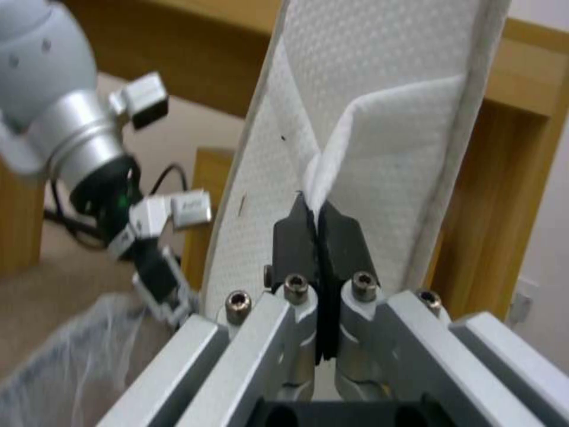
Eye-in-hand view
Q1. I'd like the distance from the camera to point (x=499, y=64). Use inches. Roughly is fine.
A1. About 19 inches.

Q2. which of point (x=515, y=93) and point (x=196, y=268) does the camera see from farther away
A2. Point (x=196, y=268).

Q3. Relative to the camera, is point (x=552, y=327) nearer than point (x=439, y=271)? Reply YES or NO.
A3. NO.

